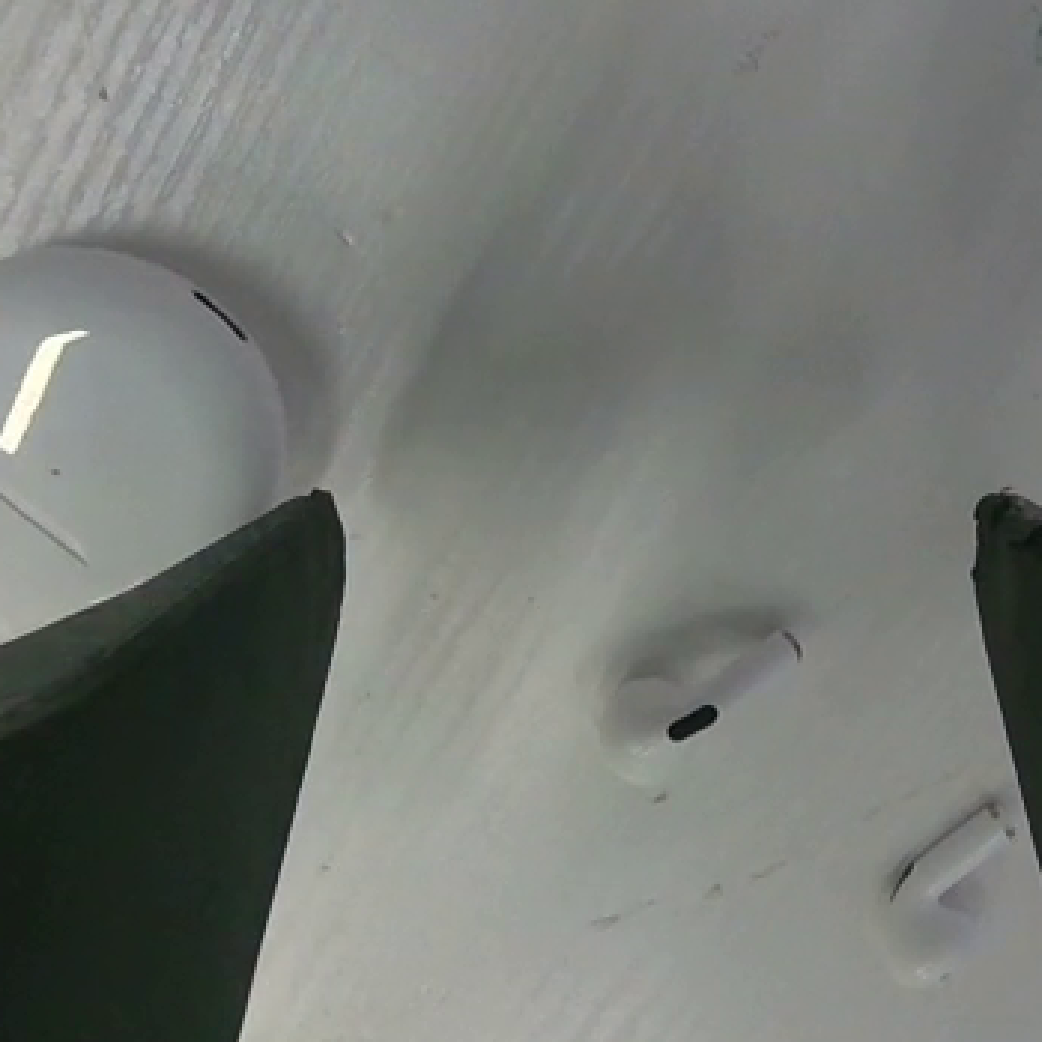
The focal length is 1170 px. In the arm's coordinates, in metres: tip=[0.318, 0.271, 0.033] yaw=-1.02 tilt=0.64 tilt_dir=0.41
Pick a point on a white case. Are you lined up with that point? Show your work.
White case: at (79, 428)
Going straight down, the gripper lands at: (642, 466)
Error right in the image ~ -0.077 m
Error up in the image ~ 0.009 m
Image right, in the arm's axes = (cos(yaw), sin(yaw)) = (cos(-1.02), sin(-1.02)) = (0.523, -0.852)
Image up, in the arm's axes = (-sin(yaw), cos(yaw)) = (0.852, 0.523)
Move = error right * image right + error up * image up = -0.077 * (0.523, -0.852) + 0.009 * (0.852, 0.523) = (-0.033, 0.070) m
New position = tip + move = (0.318, 0.271) + (-0.033, 0.070) = (0.285, 0.341) m
Length of the move = sqrt((-0.033)**2 + 0.070**2) = 0.077 m
Lined up (within 0.02 m)? 0.077 >= 0.02, so no
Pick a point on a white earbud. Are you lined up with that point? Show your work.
White earbud: at (700, 697)
Going straight down, the gripper lands at: (642, 466)
Error right in the image ~ 0.008 m
Error up in the image ~ -0.033 m
Image right, in the arm's axes = (cos(yaw), sin(yaw)) = (cos(-1.02), sin(-1.02)) = (0.523, -0.852)
Image up, in the arm's axes = (-sin(yaw), cos(yaw)) = (0.852, 0.523)
Move = error right * image right + error up * image up = 0.008 * (0.523, -0.852) + (-0.033) * (0.852, 0.523) = (-0.024, -0.024) m
New position = tip + move = (0.318, 0.271) + (-0.024, -0.024) = (0.294, 0.247) m
Length of the move = sqrt((-0.024)**2 + (-0.024)**2) = 0.034 m
Lined up (within 0.02 m)? 0.034 >= 0.02, so no
